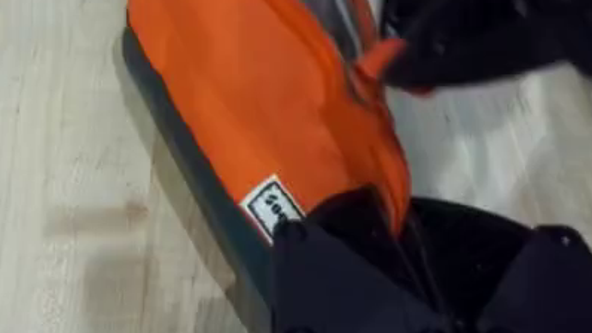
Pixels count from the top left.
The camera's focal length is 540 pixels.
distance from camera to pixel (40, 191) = 9.9 inches
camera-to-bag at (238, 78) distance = 8.3 inches
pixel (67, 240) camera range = 9.7 inches
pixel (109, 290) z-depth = 9.5 inches
